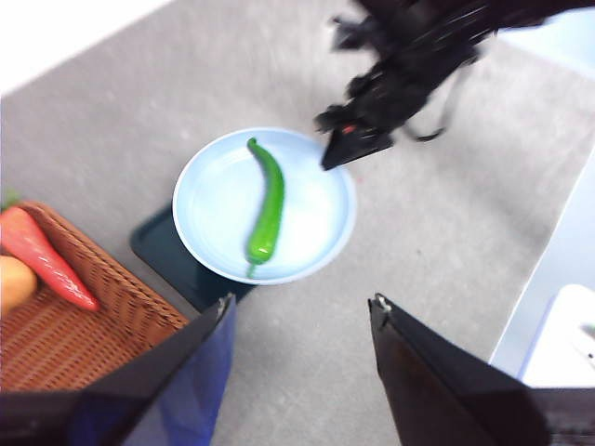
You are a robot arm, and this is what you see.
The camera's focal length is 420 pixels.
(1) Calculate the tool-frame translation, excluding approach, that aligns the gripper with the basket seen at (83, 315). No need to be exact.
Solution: Left by 24 cm, down by 18 cm
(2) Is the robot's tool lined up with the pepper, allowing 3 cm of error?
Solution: No
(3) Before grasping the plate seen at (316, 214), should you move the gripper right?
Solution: Yes
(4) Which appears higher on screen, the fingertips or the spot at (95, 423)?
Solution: The fingertips
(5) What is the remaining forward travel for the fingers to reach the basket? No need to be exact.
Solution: 29 cm
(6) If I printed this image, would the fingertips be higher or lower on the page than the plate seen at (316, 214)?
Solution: Lower
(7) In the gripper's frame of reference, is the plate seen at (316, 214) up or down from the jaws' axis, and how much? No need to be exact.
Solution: Down by 8 cm
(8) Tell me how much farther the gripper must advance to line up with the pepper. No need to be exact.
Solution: 32 cm
